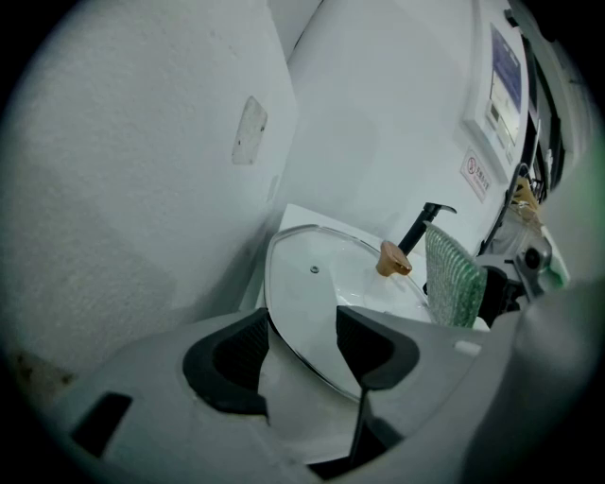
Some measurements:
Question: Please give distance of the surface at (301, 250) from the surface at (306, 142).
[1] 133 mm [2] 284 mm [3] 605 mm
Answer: [2]

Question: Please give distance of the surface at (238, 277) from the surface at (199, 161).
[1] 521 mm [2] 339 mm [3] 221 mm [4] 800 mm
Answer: [3]

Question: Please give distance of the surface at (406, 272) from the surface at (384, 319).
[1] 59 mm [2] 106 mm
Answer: [2]

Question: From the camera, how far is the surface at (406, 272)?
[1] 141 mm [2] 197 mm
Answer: [1]

